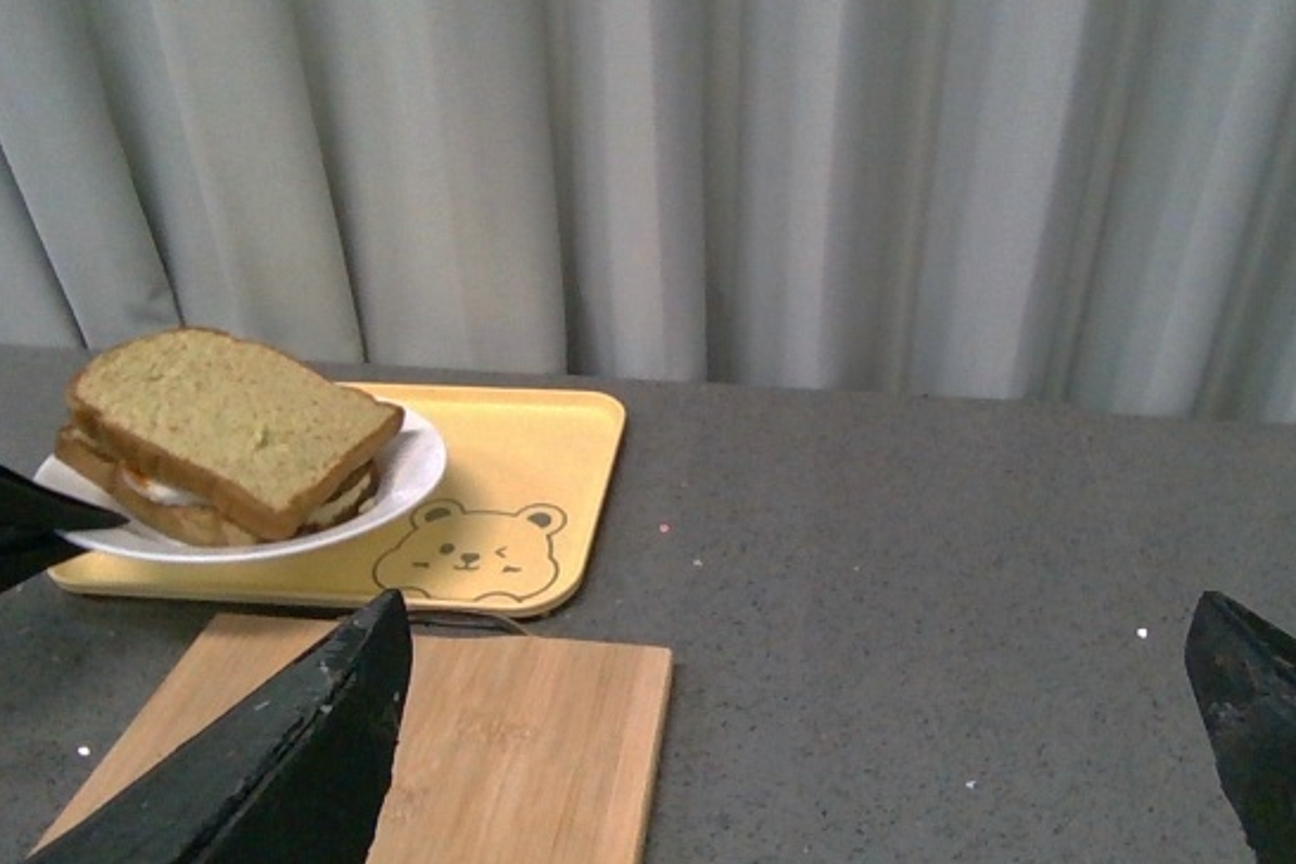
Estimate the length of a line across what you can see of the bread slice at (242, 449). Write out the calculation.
Actual span ≈ 14.5 cm
Endpoints: (78, 373), (336, 494)
Span in pixels = √((336 - 78)² + (494 - 373)²) = 285 px
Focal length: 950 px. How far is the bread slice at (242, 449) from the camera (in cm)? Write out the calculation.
Distance from the camera = focal length · actual span / span in pixels = 950 · 14.5 / 285 = 48.3 cm
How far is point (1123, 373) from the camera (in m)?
0.72
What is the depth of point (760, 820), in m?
0.40
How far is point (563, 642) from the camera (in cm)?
47.1
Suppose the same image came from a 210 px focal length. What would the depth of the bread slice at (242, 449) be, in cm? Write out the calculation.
Distance from the camera = focal length · actual span / span in pixels = 210 · 14.5 / 285 = 10.7 cm
